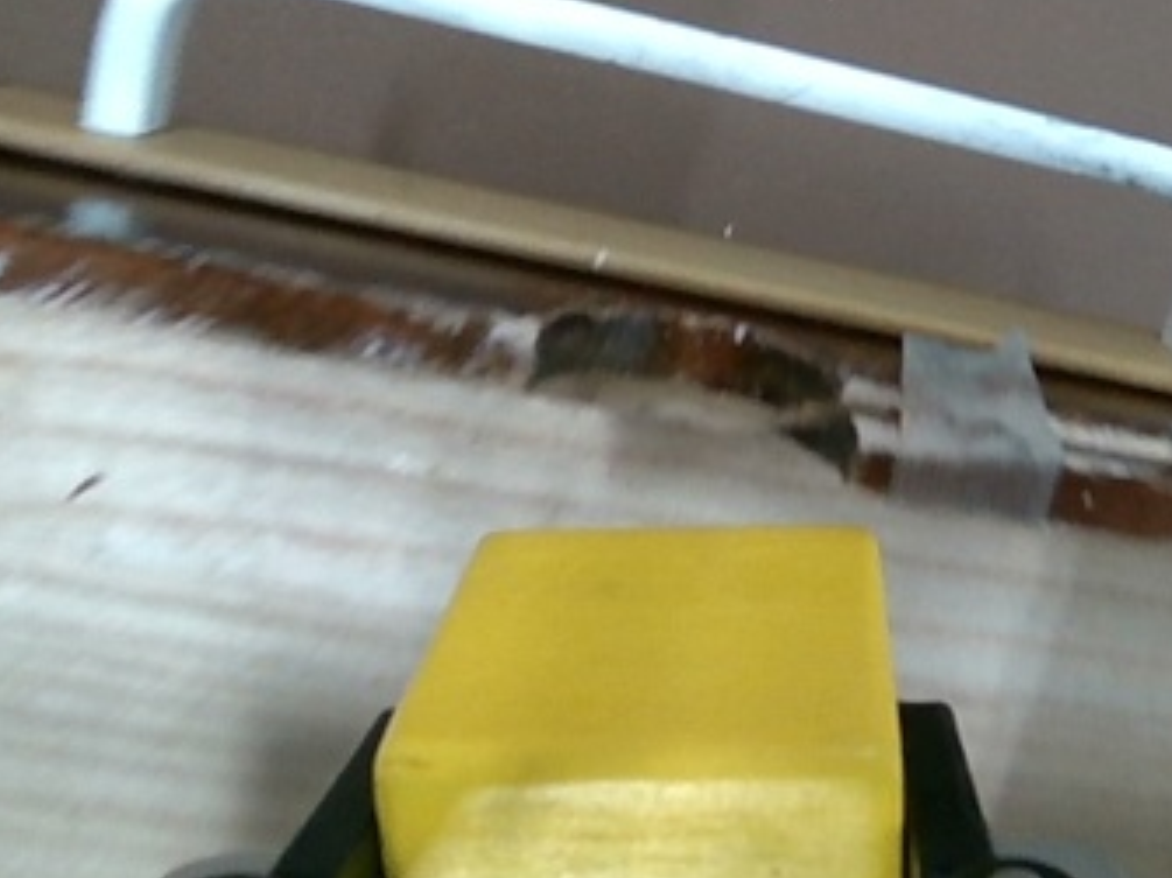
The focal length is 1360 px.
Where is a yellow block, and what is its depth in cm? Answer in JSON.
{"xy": [638, 767], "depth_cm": 12.5}
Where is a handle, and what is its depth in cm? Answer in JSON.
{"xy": [148, 5], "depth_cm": 16.9}
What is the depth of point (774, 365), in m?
0.17
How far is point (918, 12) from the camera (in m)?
0.33
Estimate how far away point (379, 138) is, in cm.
32.4
